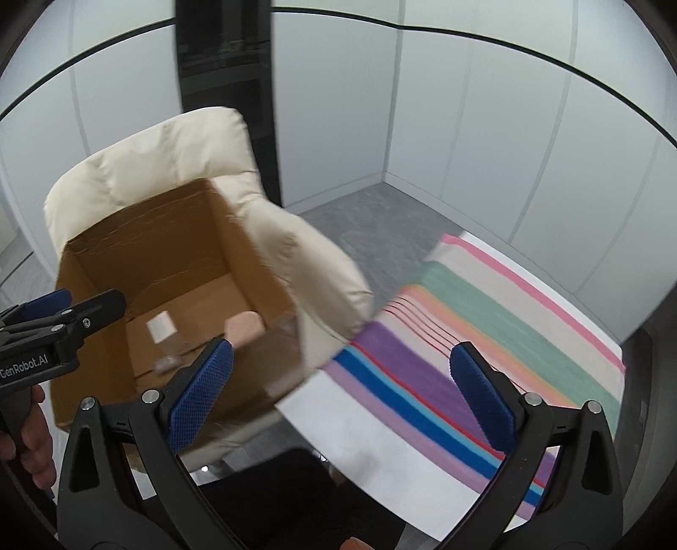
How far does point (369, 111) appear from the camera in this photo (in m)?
1.22

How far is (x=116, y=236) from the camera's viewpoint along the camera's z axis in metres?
0.30

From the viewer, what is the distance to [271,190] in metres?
1.16

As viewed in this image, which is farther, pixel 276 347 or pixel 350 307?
pixel 350 307

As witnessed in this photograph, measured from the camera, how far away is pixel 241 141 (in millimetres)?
492

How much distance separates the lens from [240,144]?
49.1 centimetres

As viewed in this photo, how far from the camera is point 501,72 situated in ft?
2.39

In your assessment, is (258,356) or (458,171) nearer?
(258,356)

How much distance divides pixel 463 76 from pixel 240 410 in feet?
4.66

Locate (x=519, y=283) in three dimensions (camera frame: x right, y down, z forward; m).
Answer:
(0.381, 0.035, 0.458)

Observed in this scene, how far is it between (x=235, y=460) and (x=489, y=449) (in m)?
0.68

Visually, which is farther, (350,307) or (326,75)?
(326,75)

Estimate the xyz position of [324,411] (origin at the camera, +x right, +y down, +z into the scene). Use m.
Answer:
(-0.020, 0.185, 0.297)

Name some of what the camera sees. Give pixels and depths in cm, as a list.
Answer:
- striped cloth (486, 338): 37.1 cm
- floor (372, 220): 135.3 cm

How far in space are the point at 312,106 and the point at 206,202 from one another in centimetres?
88.3

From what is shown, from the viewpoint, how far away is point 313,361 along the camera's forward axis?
39.6 cm

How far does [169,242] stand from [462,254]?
0.57m

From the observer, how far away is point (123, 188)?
1.275ft
